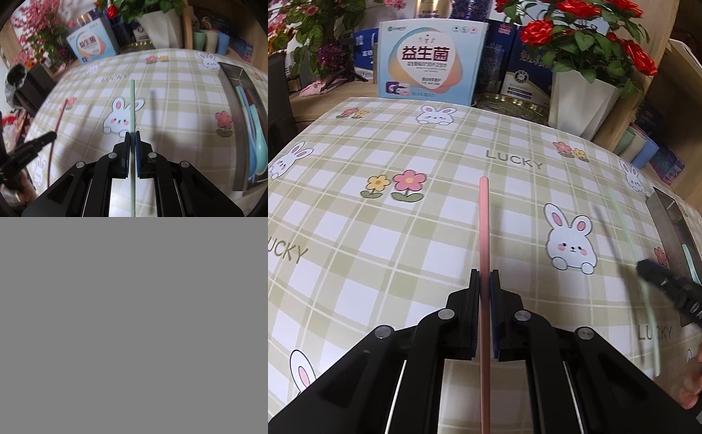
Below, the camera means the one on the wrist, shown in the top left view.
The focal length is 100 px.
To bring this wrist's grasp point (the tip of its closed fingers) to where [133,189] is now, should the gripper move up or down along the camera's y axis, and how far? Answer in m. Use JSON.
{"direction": "down", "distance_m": 0.054}

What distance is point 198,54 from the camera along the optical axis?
0.834ft

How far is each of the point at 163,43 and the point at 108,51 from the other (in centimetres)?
29.7

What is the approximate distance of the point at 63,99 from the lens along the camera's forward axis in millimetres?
333

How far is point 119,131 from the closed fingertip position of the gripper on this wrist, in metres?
0.061

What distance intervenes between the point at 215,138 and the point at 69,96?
0.426m

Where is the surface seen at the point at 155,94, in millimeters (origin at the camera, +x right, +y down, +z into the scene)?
(50, -33, 213)

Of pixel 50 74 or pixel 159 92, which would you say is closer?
pixel 159 92

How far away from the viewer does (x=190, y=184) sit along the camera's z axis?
0.140 ft

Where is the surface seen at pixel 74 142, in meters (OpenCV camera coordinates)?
(-0.130, 0.072, 0.199)

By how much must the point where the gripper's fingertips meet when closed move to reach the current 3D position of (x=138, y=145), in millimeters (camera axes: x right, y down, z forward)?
(4, -5, -41)

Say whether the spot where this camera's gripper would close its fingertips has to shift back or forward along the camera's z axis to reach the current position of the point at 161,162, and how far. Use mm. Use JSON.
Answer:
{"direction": "back", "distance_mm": 63}

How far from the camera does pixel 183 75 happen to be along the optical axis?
0.227 m

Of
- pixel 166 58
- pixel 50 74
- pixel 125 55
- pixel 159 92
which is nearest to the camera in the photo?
pixel 159 92

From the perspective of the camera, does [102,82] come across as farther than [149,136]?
Yes

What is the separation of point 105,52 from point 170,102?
0.473 metres

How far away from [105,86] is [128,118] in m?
0.140

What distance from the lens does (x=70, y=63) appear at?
0.771 m

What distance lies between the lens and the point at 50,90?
59.8cm

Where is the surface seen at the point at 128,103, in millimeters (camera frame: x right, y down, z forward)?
(-7, -16, 220)

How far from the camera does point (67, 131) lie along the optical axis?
8.86 inches

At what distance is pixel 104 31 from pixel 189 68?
41.8 cm

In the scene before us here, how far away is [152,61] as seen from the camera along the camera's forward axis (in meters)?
0.301

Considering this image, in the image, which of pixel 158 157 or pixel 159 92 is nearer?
pixel 158 157

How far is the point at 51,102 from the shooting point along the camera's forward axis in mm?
369

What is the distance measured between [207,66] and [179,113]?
20.6 cm

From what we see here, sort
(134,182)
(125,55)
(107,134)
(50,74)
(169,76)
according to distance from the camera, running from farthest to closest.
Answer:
1. (50,74)
2. (125,55)
3. (169,76)
4. (107,134)
5. (134,182)
